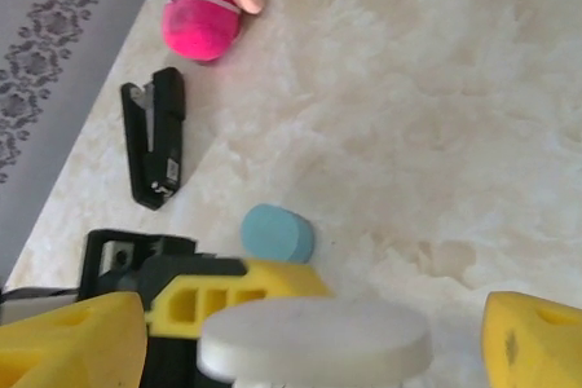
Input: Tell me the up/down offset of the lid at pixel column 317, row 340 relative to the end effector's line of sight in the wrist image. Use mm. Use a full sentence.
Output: From the hand camera's perspective, the lid at pixel column 317, row 340 is offset from the gripper centerline by 20 mm down.
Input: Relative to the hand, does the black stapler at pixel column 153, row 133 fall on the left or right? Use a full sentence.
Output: Relative to the gripper, the black stapler at pixel column 153, row 133 is on the left.
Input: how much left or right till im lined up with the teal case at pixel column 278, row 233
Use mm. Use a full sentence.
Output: The left/right displacement of the teal case at pixel column 278, row 233 relative to the tool tip is 23 mm to the left.
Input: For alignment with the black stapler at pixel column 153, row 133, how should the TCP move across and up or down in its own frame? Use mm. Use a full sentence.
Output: The sideways and vertical offset from the gripper's axis to the black stapler at pixel column 153, row 133 is 158 mm to the left and 158 mm down.
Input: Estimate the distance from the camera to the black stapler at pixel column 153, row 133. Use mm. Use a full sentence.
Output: The distance between the lens and the black stapler at pixel column 153, row 133 is 513 mm.
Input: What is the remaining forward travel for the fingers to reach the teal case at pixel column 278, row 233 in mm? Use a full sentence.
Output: For the fingertips to be even with the teal case at pixel column 278, row 233, the arm must advance 238 mm.
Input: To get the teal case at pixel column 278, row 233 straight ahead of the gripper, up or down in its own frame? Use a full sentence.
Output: To aim directly at the teal case at pixel column 278, row 233, the end effector must shift, in its own frame, down.
